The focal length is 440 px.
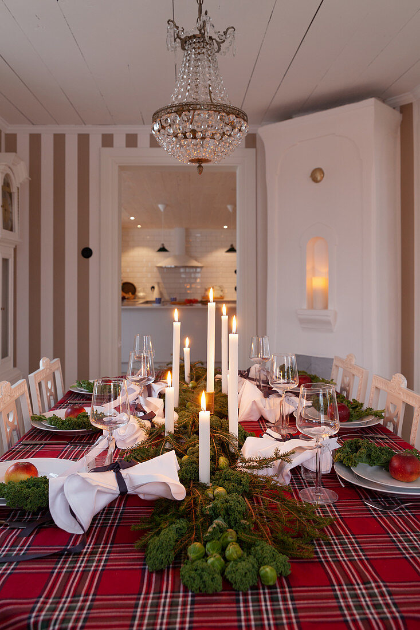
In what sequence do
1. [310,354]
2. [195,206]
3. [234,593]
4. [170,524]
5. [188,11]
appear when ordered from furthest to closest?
1. [195,206]
2. [310,354]
3. [188,11]
4. [170,524]
5. [234,593]

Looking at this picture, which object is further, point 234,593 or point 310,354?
point 310,354

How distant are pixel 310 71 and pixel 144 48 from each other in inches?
38.5

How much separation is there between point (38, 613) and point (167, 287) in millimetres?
8934

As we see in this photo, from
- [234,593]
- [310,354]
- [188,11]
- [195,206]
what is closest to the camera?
[234,593]

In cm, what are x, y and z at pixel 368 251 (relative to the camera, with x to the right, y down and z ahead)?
(105, -42, 294)

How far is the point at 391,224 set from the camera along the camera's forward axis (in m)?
3.00

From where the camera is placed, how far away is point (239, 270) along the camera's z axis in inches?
141

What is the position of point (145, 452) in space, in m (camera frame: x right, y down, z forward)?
(-0.16, 0.35, 1.13)

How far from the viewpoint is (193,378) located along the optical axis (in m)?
2.07

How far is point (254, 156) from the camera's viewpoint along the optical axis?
3518mm

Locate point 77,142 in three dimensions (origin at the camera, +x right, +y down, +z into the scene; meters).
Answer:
(-1.06, -1.38, 3.54)

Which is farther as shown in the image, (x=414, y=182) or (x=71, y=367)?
(x=71, y=367)

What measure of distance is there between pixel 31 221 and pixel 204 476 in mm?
3152

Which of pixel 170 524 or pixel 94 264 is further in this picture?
pixel 94 264

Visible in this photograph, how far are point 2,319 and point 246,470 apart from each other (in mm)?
2621

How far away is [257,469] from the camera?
39.7 inches

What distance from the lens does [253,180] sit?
3521 mm

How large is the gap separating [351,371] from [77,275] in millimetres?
2324

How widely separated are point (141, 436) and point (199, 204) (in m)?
5.68

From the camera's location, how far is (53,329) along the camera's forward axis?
3.59m

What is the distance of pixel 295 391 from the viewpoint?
6.16ft

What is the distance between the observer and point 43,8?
199cm
